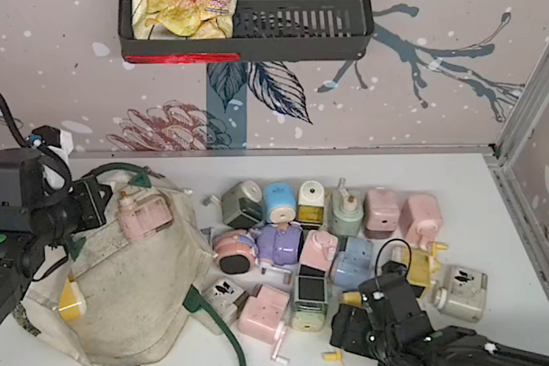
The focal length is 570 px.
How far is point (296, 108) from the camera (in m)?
1.215
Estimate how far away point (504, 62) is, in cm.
110.5
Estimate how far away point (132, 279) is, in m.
1.028
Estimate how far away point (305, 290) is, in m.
0.965
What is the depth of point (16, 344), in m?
0.969
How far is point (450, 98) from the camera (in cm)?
118.4
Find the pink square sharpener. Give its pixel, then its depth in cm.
(423, 215), 103.5 cm
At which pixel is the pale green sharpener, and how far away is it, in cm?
(346, 219), 104.7 cm
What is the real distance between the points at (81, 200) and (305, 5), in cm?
51.6
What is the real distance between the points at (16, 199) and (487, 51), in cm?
92.3
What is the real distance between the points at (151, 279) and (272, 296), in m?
0.221
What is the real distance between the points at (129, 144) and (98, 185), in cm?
52.4
